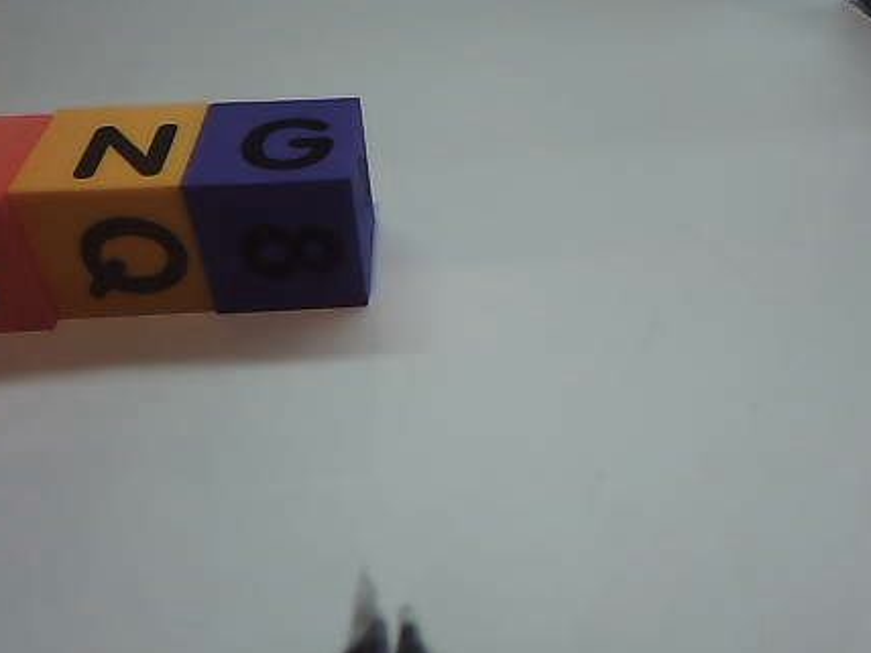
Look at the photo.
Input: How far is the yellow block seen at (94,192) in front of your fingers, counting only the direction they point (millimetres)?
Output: approximately 187 mm
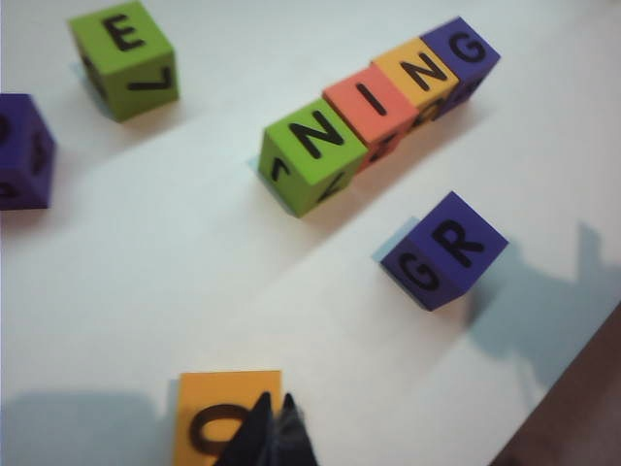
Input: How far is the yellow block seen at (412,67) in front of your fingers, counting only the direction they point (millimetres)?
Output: approximately 288 mm
